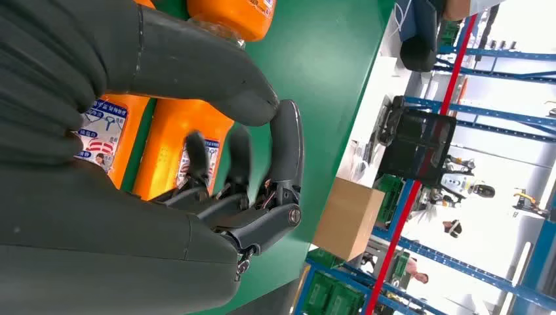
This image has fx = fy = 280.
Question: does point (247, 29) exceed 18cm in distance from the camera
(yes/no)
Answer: Yes

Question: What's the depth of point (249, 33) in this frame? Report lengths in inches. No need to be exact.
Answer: The camera is 11in from point (249, 33).

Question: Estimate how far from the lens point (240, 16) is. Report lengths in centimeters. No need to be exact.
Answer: It's roughly 26cm from the lens.

